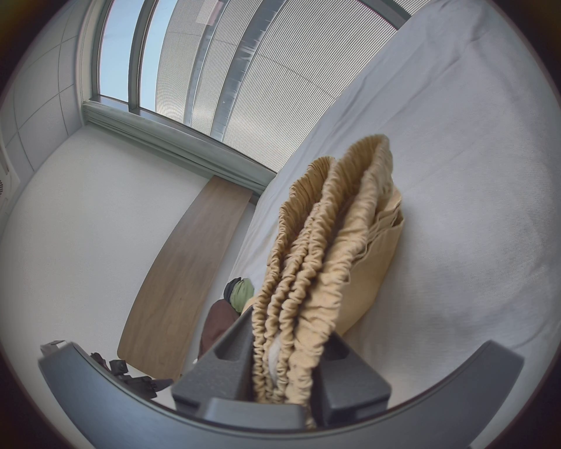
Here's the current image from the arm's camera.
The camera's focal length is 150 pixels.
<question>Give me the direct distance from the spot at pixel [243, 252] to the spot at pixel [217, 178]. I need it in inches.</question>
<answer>About 31.0 inches apart.</answer>
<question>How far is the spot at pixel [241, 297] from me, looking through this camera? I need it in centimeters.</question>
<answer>Roughly 39.7 centimeters from the viewpoint.</answer>
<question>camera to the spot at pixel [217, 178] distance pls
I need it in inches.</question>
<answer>Estimated at 48.8 inches.</answer>
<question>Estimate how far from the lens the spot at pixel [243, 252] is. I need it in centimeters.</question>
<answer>I'd say 80.2 centimeters.</answer>
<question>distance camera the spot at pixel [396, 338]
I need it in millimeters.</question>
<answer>Looks like 80 millimeters.</answer>
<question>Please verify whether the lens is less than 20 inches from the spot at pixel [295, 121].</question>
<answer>no</answer>
